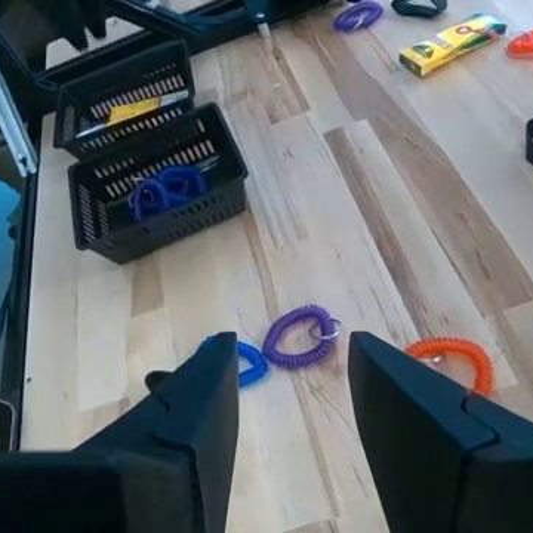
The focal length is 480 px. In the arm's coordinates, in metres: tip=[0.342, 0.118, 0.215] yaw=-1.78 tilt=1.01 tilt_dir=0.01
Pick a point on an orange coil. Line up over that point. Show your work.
Orange coil: at (436, 347)
Going straight down, the gripper lands at: (399, 505)
Gap right in the image: about 0.040 m
Gap up in the image: about 0.095 m
Image right, in the arm's axes = (cos(yaw), sin(yaw)) = (cos(-1.78), sin(-1.78)) = (-0.208, -0.978)
Image up, in the arm's axes = (-sin(yaw), cos(yaw)) = (0.978, -0.208)
Move = gap right * image right + gap up * image up = 0.040 * (-0.208, -0.978) + 0.095 * (0.978, -0.208) = (0.085, -0.059) m
Target = tip + move = (0.342, 0.118) + (0.085, -0.059) = (0.427, 0.059) m
Distance to move = sqrt(0.085^2 + (-0.059)^2) = 0.103 m
Already lined up (within 0.02 m)? 0.103 >= 0.02, so no
